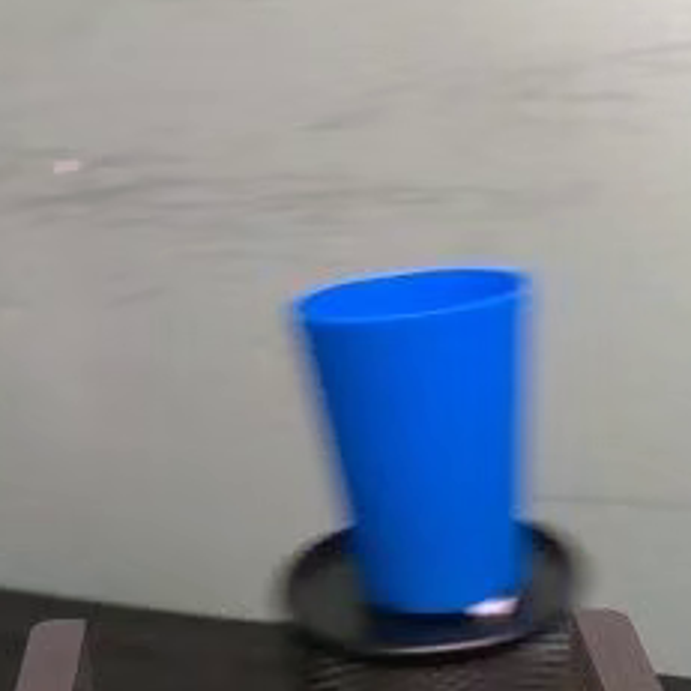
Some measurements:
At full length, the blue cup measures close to 9.5 centimetres.
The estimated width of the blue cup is 4.7 centimetres.
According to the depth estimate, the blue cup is 28.4 centimetres from the camera.
